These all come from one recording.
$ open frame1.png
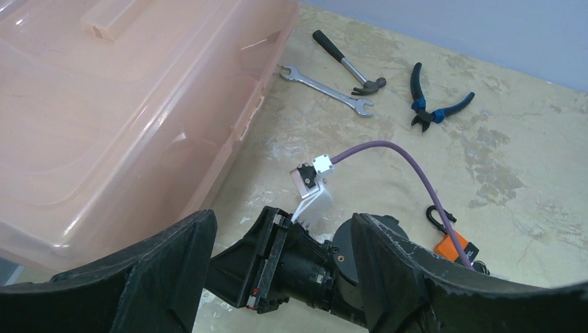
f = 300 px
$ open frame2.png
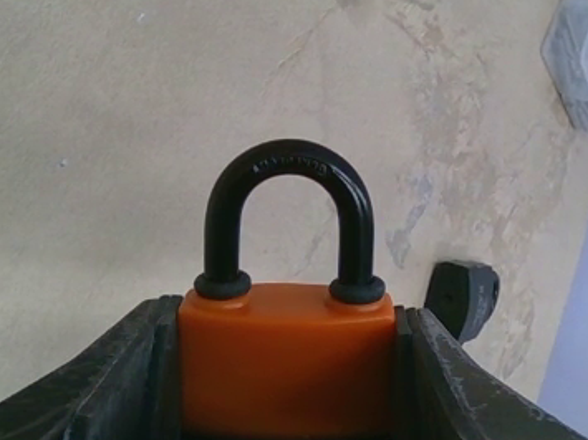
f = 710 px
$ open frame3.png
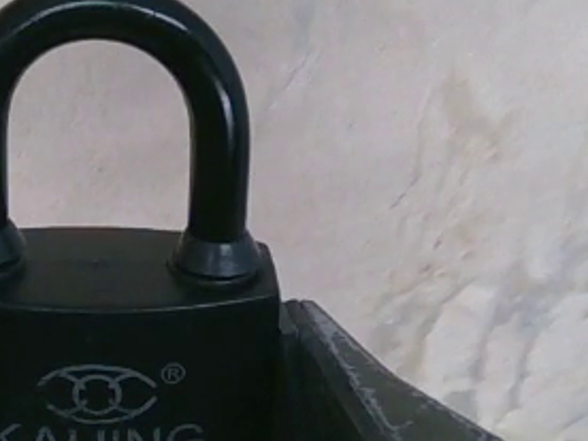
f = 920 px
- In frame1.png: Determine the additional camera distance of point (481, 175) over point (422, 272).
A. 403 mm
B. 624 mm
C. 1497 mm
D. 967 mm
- A. 403 mm
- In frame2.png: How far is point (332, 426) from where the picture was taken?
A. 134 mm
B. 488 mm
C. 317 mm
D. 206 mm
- A. 134 mm
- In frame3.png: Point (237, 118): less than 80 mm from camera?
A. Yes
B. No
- B. No
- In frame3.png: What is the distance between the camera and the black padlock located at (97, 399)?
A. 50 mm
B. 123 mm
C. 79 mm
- B. 123 mm
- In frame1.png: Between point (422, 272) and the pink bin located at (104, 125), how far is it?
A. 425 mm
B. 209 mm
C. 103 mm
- B. 209 mm
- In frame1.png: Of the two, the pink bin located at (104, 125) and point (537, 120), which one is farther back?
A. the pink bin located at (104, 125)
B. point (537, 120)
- B. point (537, 120)
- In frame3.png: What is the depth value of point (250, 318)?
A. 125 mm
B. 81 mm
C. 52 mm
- A. 125 mm
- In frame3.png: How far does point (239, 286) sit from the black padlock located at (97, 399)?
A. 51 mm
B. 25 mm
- B. 25 mm
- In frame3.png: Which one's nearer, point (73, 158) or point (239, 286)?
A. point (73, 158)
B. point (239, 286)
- B. point (239, 286)
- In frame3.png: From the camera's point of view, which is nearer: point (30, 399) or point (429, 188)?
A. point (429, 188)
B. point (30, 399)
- B. point (30, 399)
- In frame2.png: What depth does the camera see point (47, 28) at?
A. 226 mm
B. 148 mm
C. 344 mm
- A. 226 mm
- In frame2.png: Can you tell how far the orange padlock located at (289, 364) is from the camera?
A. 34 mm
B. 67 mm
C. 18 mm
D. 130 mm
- D. 130 mm
